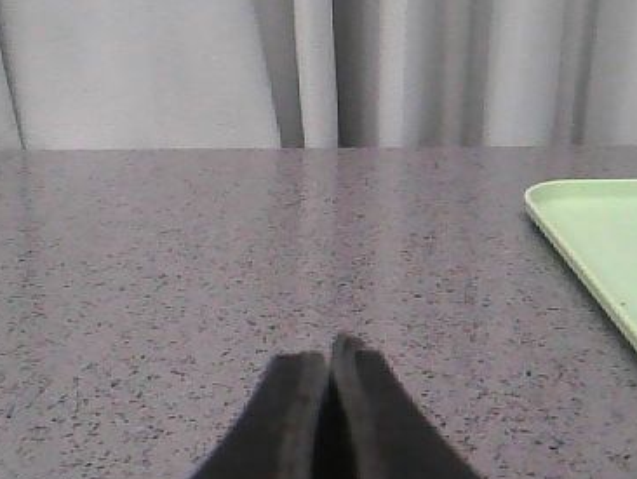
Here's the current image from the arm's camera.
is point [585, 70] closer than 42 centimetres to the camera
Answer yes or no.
No
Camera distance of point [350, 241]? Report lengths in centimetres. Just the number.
46.2
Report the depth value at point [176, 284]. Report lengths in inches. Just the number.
16.1
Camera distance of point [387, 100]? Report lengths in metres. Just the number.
0.647
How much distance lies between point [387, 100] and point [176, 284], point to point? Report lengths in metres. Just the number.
0.295
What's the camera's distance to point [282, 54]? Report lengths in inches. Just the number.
25.2
